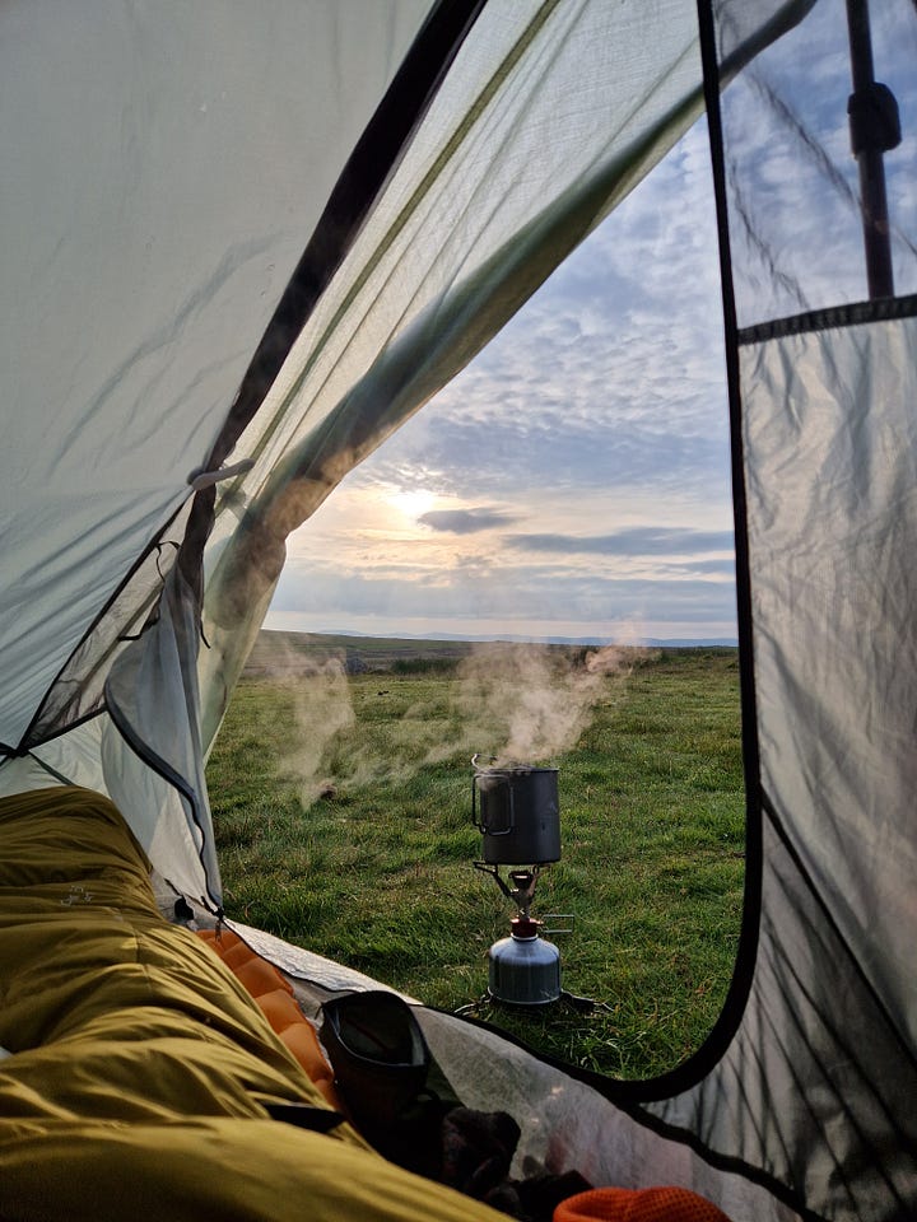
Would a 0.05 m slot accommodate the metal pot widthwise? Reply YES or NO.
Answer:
NO.
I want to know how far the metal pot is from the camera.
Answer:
It's 1.49 m away.
